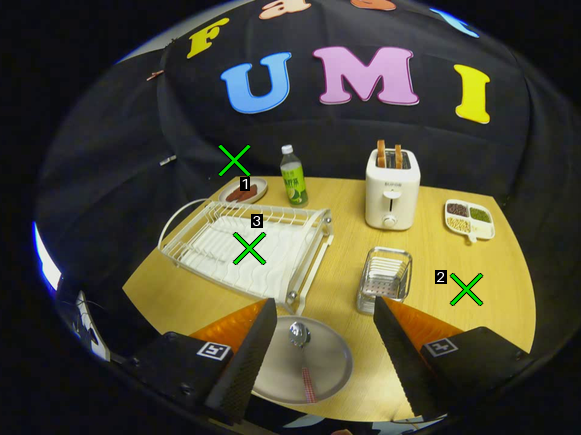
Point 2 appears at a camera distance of 9.0 inches.
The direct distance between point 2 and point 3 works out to 19.6 inches.
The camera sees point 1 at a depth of 35.8 inches.
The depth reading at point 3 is 19.1 inches.
